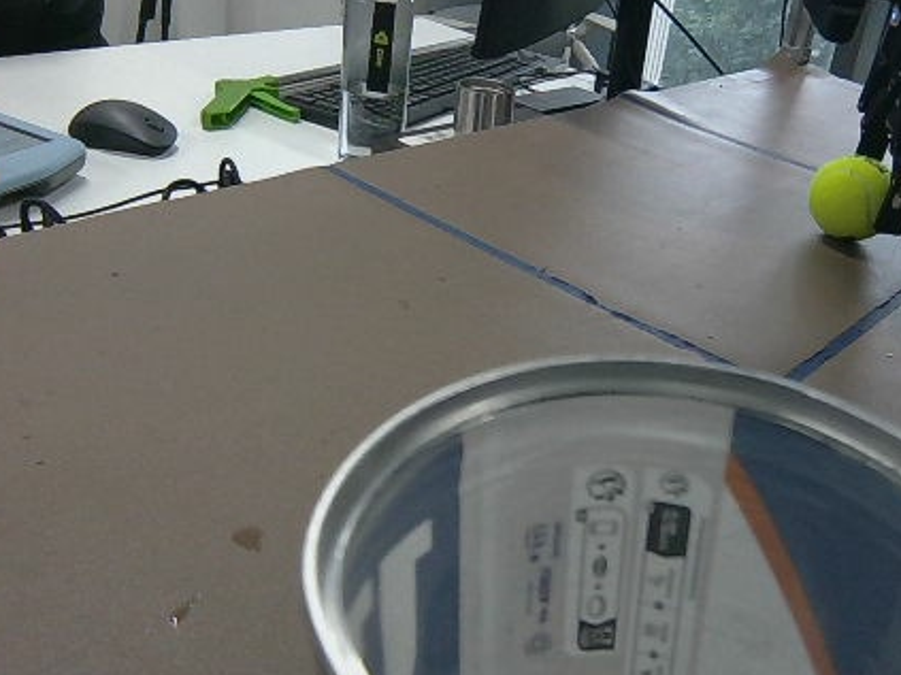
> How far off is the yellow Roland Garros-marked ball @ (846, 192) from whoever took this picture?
Measured from the camera, the yellow Roland Garros-marked ball @ (846, 192) is 0.748 metres away.
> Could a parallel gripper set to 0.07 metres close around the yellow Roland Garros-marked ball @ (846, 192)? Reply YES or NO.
YES
